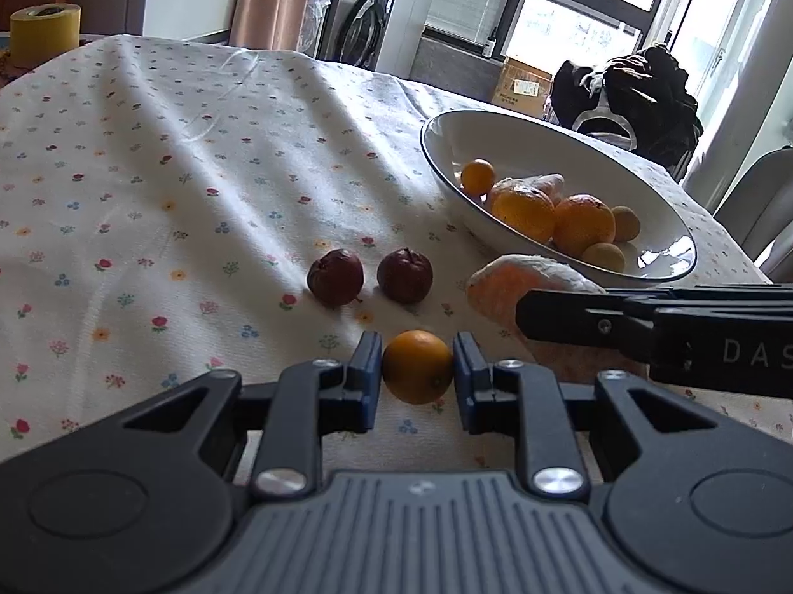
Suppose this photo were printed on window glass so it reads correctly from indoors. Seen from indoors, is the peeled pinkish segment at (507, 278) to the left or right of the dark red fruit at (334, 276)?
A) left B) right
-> B)
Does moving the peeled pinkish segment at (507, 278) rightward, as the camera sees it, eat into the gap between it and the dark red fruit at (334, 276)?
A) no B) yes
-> A)
